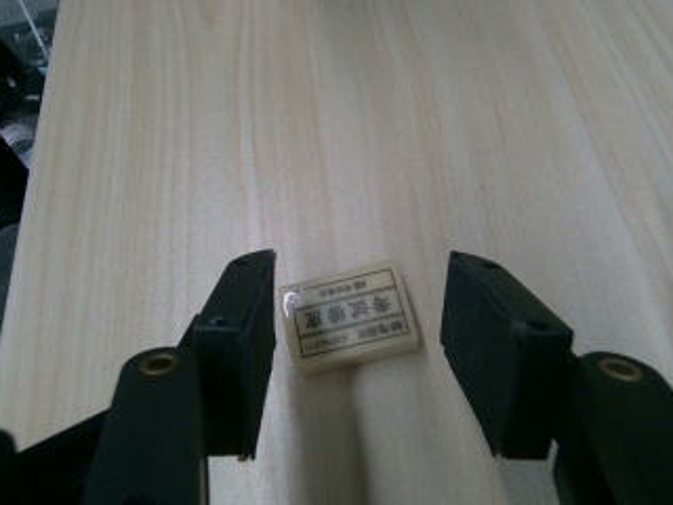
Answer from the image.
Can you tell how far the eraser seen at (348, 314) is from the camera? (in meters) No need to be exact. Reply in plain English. The eraser seen at (348, 314) has a depth from the camera of 0.12 m.
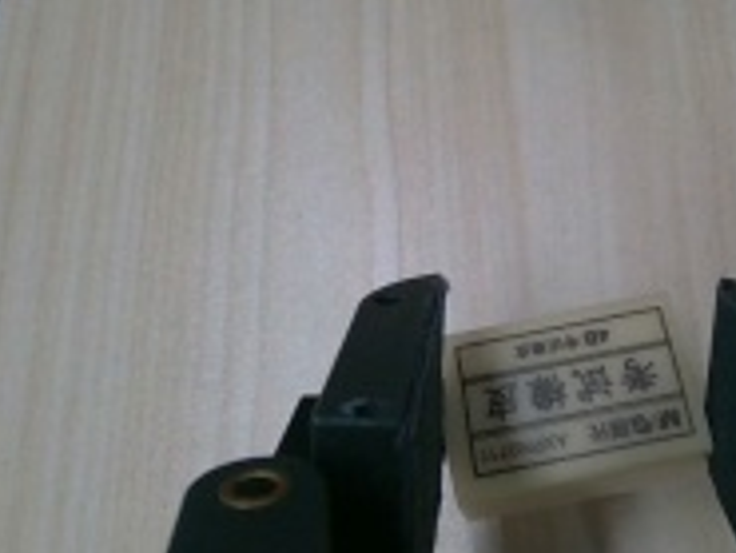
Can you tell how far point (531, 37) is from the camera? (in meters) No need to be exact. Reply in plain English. Point (531, 37) has a depth from the camera of 0.16 m.
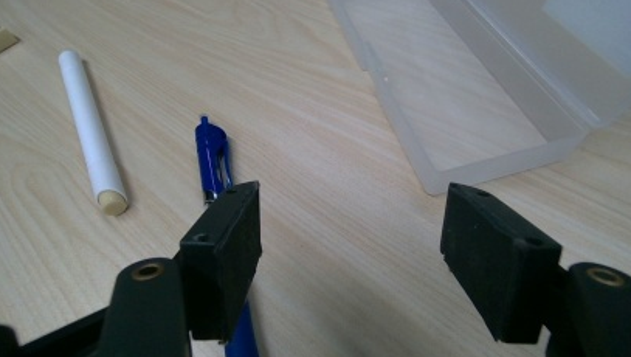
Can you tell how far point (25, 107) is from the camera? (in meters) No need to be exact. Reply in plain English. Point (25, 107) has a depth from the camera of 0.22 m.
